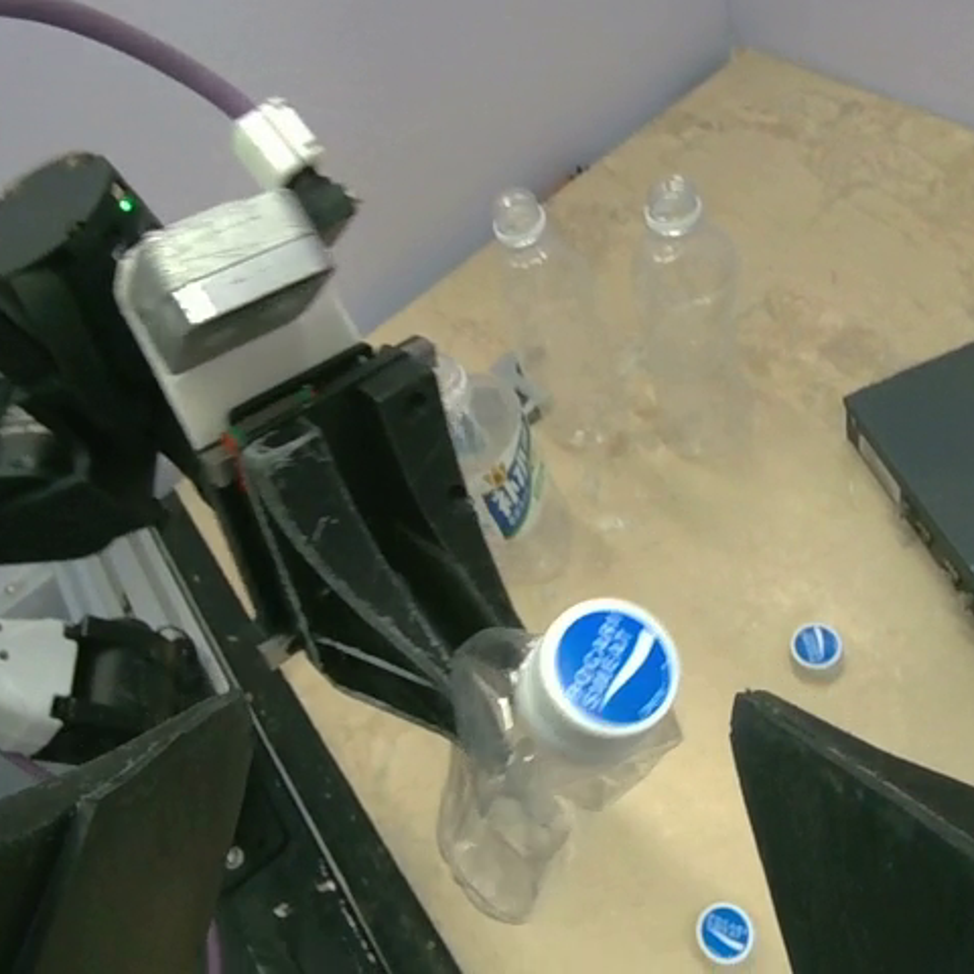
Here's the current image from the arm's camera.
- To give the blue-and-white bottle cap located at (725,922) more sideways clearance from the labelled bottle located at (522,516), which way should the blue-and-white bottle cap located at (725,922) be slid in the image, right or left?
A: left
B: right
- B
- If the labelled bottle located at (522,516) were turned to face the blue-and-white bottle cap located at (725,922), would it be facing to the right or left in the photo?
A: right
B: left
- A
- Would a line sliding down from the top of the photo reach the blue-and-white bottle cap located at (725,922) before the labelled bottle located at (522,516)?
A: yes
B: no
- B
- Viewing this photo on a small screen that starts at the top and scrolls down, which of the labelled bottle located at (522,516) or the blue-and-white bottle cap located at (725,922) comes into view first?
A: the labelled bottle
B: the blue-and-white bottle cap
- A
